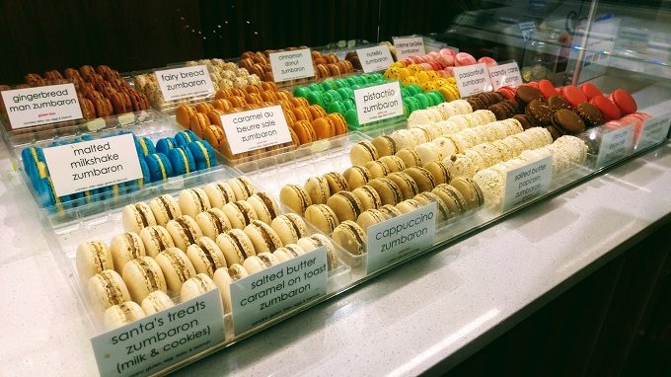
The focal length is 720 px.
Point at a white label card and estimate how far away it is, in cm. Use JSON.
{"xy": [93, 164], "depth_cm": 74.1}
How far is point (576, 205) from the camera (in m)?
0.80
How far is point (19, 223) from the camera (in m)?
0.73
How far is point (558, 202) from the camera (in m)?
0.80
